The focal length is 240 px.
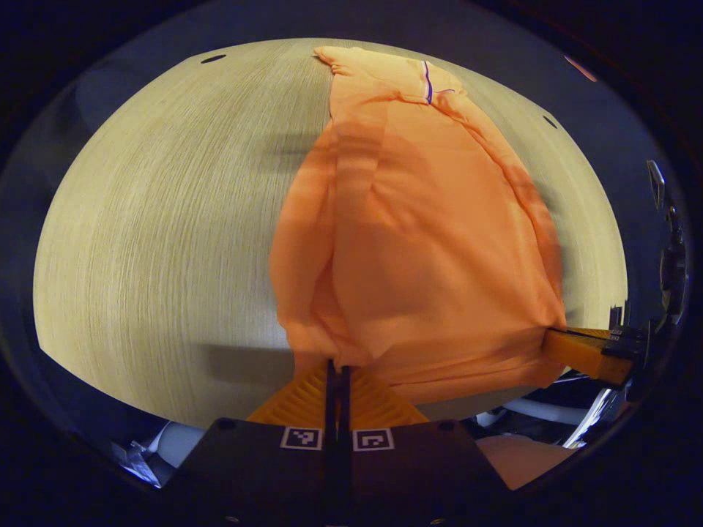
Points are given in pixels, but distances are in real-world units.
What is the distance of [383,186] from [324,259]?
7.9 centimetres

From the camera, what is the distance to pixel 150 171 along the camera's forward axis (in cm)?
14.4

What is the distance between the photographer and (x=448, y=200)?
0.18 meters

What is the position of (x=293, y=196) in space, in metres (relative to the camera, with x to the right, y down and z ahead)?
(-0.041, -0.054, 0.156)

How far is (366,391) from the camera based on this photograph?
0.343 feet

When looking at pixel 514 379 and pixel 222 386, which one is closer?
pixel 222 386

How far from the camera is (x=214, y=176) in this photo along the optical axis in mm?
155

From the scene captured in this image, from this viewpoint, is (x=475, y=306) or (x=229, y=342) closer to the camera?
(x=229, y=342)

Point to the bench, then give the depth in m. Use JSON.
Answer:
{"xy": [162, 234], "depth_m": 0.136}

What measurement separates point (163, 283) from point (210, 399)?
10.2 cm

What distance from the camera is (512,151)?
210 mm

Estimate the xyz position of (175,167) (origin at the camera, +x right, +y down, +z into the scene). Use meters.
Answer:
(-0.156, -0.100, 0.150)

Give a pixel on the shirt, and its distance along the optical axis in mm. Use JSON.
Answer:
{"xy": [425, 234], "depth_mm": 165}

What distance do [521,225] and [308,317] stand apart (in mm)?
223

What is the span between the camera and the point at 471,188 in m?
0.19

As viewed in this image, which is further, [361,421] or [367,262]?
[367,262]

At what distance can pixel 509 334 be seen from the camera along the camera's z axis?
162 millimetres

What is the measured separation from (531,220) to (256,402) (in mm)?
315

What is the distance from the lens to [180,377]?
11.7cm
